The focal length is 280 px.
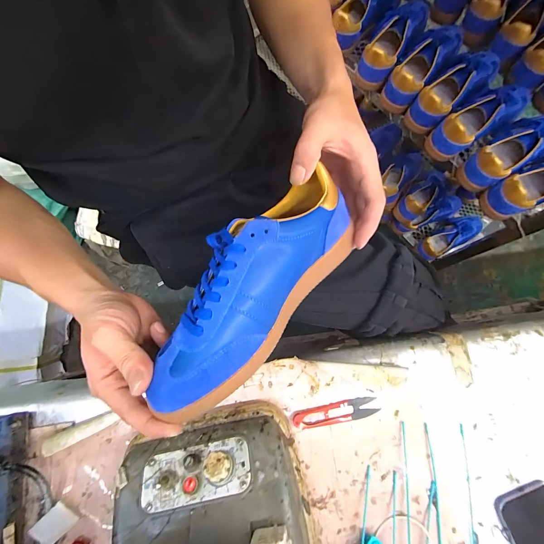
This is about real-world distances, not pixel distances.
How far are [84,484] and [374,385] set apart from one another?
36.2 cm

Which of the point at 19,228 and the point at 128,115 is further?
the point at 19,228

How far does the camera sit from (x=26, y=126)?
0.681ft

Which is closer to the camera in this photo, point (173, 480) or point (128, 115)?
point (128, 115)

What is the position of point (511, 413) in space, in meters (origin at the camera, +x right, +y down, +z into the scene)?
(0.288, 0.170, 0.339)

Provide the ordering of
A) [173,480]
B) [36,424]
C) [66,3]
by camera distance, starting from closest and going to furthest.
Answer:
[66,3], [173,480], [36,424]

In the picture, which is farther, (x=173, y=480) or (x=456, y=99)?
(x=456, y=99)

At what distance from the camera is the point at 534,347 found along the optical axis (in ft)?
1.165

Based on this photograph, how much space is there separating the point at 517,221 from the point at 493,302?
56.7cm

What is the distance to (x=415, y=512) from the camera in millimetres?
318

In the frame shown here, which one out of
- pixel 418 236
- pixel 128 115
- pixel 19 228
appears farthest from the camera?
pixel 418 236

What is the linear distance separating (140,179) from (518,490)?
56.3 cm

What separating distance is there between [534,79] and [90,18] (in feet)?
2.962

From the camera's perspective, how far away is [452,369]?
0.354 meters

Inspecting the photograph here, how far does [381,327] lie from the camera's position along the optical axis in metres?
0.390

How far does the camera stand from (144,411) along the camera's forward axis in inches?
8.42

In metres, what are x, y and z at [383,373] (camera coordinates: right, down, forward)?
(0.132, 0.121, 0.335)

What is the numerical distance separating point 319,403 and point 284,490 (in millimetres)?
100

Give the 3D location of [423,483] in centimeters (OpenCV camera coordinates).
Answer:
(17.5, 24.4, 32.5)

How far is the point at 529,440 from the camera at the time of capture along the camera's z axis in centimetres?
33.5

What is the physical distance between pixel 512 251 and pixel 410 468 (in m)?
1.156

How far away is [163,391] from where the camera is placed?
19.8cm

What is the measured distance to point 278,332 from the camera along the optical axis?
23.4 cm
